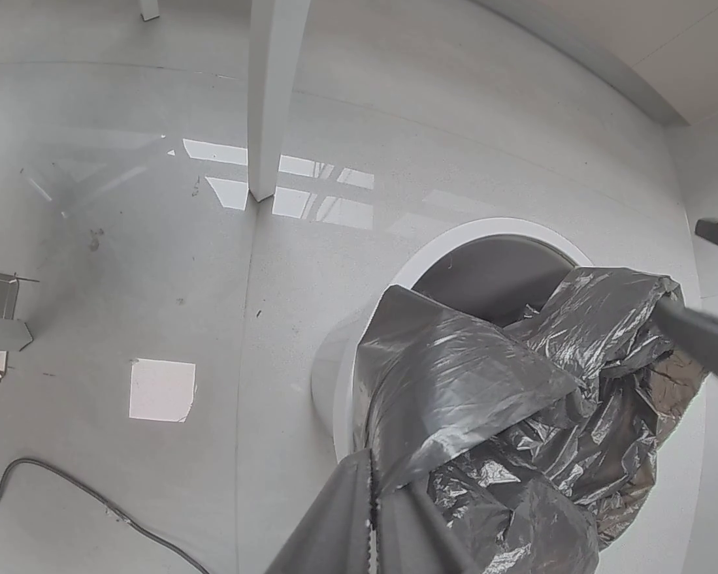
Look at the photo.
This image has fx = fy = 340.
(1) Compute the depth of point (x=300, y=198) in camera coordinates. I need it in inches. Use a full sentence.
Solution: Measured from the camera, point (x=300, y=198) is 16.5 inches away.
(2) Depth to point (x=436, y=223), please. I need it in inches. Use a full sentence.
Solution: The scene depth at point (x=436, y=223) is 18.9 inches.
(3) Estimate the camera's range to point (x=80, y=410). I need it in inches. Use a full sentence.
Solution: The camera is separated from point (x=80, y=410) by 11.5 inches.
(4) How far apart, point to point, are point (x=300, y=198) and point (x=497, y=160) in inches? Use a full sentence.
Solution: Going straight from point (x=300, y=198) to point (x=497, y=160) covers 14.1 inches.
